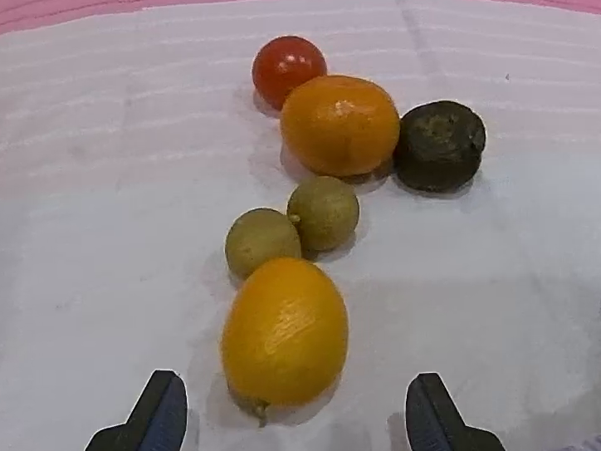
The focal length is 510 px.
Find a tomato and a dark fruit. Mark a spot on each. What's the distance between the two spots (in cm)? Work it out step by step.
Tomato: pixel (285, 63), depth ≈ 19.1 cm
Dark fruit: pixel (442, 138), depth ≈ 17.5 cm
Offset in the image plane ≈ 6.5 cm
Depth offset = 19.1 - 17.5 = 1.6 cm
Distance = sqrt(offset in the image plane^2 + depth offset^2) = sqrt(6.5^2 + 1.6^2) = 6.7 cm
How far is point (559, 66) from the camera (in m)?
0.235
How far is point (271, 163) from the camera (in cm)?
19.4
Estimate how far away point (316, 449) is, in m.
0.138
